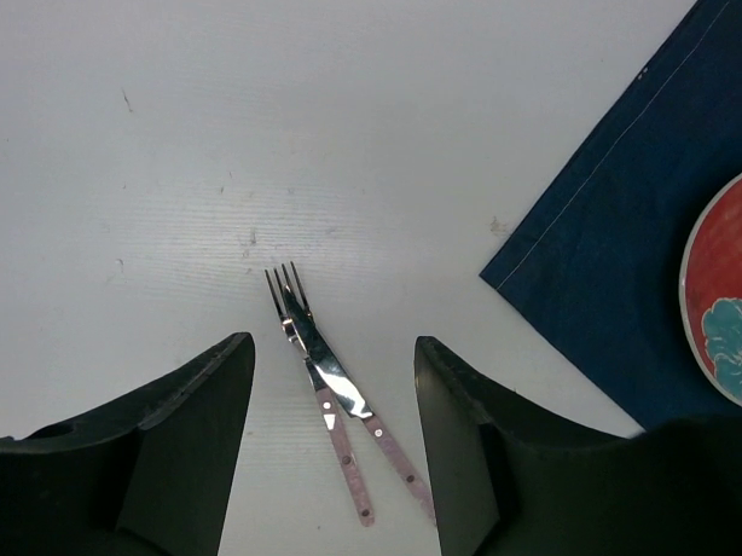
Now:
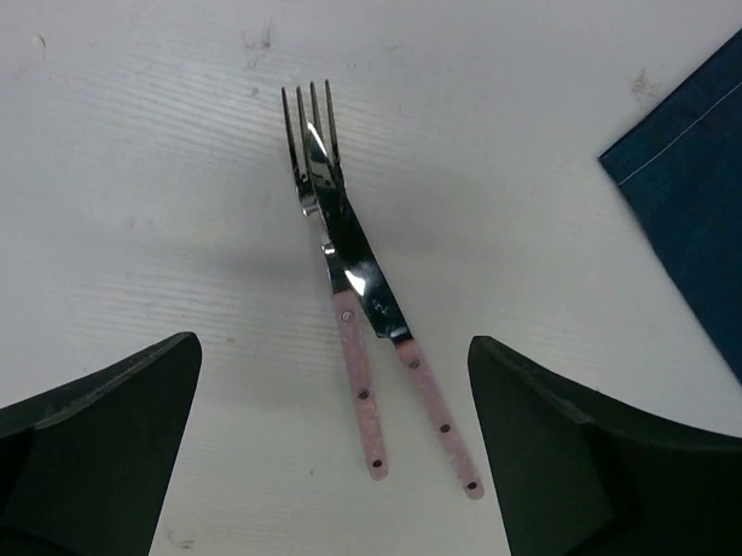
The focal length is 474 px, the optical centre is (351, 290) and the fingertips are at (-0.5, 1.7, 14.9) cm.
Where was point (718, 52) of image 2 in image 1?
[539, 200]
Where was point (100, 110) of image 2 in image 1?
[156, 296]
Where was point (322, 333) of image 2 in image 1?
[312, 420]
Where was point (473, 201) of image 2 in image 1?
[399, 315]
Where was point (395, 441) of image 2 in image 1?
[377, 496]
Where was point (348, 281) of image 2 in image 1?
[324, 381]
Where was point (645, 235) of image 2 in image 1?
[526, 320]
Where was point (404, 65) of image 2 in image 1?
[339, 240]
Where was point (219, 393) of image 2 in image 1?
[245, 473]
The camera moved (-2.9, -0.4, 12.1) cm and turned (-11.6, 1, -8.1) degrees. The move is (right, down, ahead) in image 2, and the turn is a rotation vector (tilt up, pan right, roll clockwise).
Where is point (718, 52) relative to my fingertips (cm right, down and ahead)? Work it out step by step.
Match in image 1: (539, 200)
Lens distortion: small
With the camera's turn undone = (539, 200) rotated by (11.6, -1, 8.1) degrees = (558, 126)
Disparity in x = 558 - 718 = -160 px
Pixels from centre = 558 - 351 = 207 px
Depth = (focal length * move right - pixels from centre * move ahead) / disparity = (474 * (-2.9) - 207 * 12.1) / (-160) = (-1374.6 - 2504.7) / (-160) = -3879.3 / (-160) = 24.2 cm
Right of the camera ~ 19.0 cm
Down from the camera ~ -12.3 cm
Offset = (right, down, depth) - fingertips = (19.0, -12.3, 24.2) - (-0.5, 1.7, 14.9) = (19.5, -14.0, 9.3) cm
Between the fingers? no
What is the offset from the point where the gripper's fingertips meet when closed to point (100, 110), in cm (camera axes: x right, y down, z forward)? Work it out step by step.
Match in image 1: (156, 296)
Lens distortion: small
With the camera's turn undone = (156, 296) rotated by (11.6, -1, 8.1) degrees = (149, 170)
Disparity in y = 170 - 110 = 60 px
Pixels from centre = 170 - 290 = -120 px
Depth = (focal length * move down - pixels from centre * move ahead) / disparity = (474 * (-0.4) - (-120) * 12.1) / 60 = (-189.6 - (-1452)) / 60 = 1262.4 / 60 = 21.0 cm
Right of the camera ~ -11.3 cm
Down from the camera ~ -8.1 cm
Offset = (right, down, depth) - fingertips = (-11.3, -8.1, 21.0) - (-0.5, 1.7, 14.9) = (-10.8, -9.8, 6.1) cm
Between the fingers? no
